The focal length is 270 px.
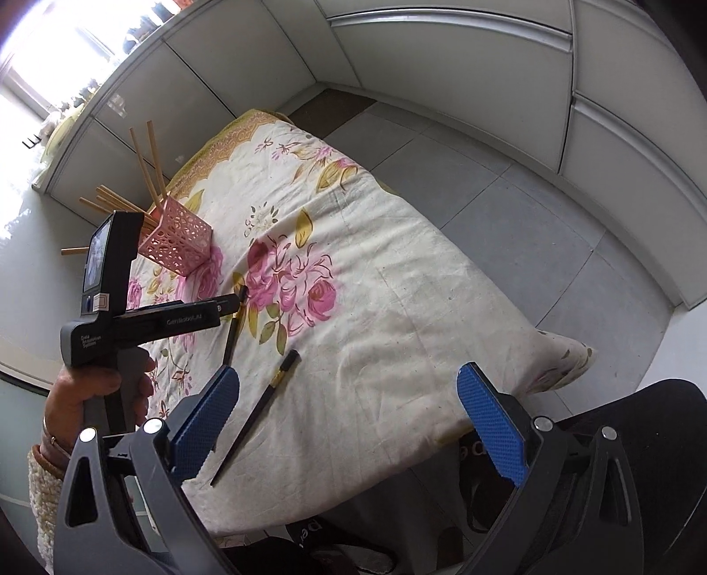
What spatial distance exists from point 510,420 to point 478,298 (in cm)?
14.1

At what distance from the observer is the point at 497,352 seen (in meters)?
0.175

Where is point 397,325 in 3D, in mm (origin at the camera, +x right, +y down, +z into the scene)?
(39, 26, 216)

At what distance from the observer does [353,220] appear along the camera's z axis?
27.5 centimetres

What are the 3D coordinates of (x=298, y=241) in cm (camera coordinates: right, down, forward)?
(-5.6, -5.6, 29.7)

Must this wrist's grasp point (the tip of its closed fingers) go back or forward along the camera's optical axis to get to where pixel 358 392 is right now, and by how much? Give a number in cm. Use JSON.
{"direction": "forward", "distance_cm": 8.1}

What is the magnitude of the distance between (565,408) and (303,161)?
63.0 cm

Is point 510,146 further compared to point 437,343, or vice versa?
point 510,146

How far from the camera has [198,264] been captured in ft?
1.227

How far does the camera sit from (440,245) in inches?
8.91

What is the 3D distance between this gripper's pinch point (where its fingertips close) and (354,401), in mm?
94

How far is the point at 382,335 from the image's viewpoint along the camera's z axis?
0.219 metres

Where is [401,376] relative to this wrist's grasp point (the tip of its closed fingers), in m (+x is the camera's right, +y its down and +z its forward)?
(0.040, 0.028, 0.071)

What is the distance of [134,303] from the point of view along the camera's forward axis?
17.64 inches

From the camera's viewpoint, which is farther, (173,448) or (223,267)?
(223,267)

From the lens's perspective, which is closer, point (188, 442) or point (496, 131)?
point (188, 442)

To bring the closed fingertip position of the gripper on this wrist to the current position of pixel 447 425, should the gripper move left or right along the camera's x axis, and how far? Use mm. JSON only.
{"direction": "right", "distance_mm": 70}

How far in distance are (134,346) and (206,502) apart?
0.744 feet

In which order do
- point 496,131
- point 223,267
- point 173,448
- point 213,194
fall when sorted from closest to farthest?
point 173,448
point 223,267
point 213,194
point 496,131

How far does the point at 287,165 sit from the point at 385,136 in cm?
56.0

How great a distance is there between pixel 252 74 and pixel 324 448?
1.301m

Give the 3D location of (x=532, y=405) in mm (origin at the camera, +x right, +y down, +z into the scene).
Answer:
(347, 213, 396)

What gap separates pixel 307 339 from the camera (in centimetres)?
24.9

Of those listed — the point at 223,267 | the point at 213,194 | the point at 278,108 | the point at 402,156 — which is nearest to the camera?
the point at 223,267

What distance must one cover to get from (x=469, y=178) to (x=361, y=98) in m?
0.675

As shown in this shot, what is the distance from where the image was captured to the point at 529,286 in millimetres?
464

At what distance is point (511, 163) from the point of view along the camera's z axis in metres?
0.566
